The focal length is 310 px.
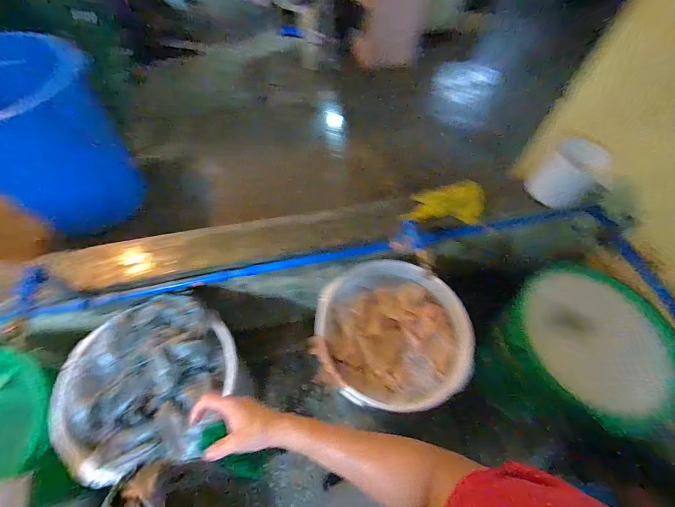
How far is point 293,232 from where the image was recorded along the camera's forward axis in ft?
3.367

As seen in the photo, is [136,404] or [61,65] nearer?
[136,404]

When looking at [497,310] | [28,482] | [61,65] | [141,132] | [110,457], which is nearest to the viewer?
[28,482]

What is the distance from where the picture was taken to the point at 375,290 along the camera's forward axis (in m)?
1.006

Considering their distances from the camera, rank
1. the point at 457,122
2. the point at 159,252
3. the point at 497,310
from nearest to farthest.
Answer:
the point at 159,252 → the point at 497,310 → the point at 457,122

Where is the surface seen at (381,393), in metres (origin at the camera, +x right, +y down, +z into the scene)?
(0.122, 0.392, 0.864)

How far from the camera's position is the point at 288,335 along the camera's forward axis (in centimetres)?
125.7

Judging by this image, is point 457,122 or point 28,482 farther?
point 457,122

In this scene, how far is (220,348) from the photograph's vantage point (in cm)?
84.8

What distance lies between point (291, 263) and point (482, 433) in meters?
0.730

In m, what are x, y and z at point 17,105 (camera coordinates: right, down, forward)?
(-1.364, -0.629, 1.310)

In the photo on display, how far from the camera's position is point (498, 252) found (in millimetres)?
957

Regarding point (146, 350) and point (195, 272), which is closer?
point (146, 350)

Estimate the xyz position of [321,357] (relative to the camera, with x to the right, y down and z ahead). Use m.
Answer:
(-0.047, 0.298, 0.882)

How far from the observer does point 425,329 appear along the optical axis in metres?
0.945

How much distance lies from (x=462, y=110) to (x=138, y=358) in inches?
52.91

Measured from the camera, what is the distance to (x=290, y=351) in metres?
1.253

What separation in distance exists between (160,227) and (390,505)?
1.940 meters

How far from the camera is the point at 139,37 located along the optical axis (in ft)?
6.929

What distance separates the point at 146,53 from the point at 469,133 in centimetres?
235.9

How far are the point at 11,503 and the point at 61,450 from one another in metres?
0.166

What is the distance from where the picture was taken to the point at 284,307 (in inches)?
49.38

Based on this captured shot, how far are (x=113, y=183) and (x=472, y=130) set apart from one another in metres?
1.836
